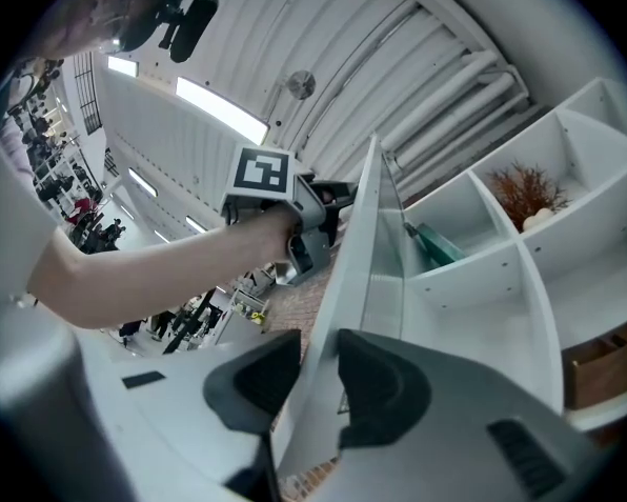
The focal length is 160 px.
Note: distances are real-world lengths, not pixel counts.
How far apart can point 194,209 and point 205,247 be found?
378.8cm

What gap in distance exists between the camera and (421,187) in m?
1.030

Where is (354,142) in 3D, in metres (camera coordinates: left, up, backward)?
(-0.364, 0.985, -1.252)

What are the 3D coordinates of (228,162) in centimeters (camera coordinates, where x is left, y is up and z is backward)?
(118.5, 122.5, -190.2)

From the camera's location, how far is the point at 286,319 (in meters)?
1.796

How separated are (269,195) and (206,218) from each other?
143.56 inches

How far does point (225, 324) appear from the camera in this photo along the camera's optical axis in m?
1.928

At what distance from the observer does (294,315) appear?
168.2cm

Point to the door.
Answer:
(356, 283)

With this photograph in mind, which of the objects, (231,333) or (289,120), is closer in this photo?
(289,120)

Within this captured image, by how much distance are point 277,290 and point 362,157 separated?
2.677 meters

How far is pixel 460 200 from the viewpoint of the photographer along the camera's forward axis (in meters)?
0.414

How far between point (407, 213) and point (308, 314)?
121.1cm

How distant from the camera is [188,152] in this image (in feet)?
6.365

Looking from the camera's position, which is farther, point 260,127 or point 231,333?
point 231,333

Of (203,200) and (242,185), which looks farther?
(203,200)

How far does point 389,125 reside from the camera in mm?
1035

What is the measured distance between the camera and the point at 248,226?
160mm
